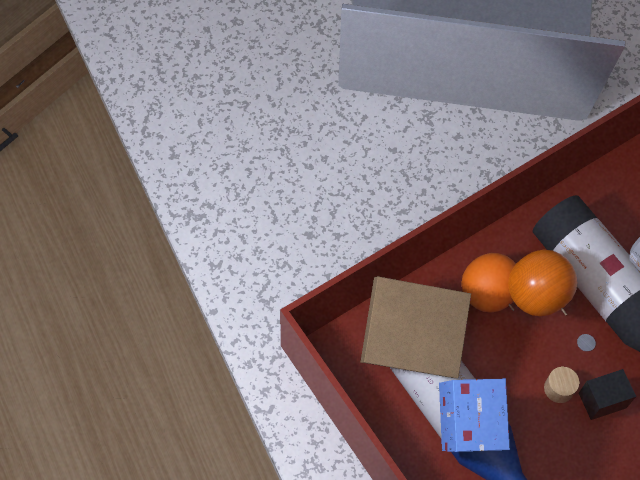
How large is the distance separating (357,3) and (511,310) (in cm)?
51.9

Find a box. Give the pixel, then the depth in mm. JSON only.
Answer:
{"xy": [474, 415], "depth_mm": 1274}

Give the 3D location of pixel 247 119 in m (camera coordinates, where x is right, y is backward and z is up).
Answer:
(-0.101, -1.616, 0.169)

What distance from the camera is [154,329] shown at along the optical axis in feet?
7.463

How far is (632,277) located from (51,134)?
143.6cm

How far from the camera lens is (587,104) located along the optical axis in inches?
62.01

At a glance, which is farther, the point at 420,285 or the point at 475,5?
the point at 475,5

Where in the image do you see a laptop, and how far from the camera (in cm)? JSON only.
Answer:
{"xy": [478, 53], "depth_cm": 148.5}

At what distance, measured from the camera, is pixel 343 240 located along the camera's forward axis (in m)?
1.536

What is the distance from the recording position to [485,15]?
1.690 m

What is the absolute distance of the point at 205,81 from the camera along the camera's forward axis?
5.389 ft

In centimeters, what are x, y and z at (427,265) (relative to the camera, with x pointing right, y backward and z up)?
(14.1, -151.9, -3.4)

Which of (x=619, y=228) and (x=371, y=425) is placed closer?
(x=371, y=425)

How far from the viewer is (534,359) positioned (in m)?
1.465

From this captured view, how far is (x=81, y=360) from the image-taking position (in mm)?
2243

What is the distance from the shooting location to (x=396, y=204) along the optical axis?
1.562 meters

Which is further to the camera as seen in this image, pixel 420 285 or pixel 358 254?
pixel 358 254

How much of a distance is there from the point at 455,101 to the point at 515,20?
0.556ft

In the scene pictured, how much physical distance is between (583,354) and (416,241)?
0.862 ft
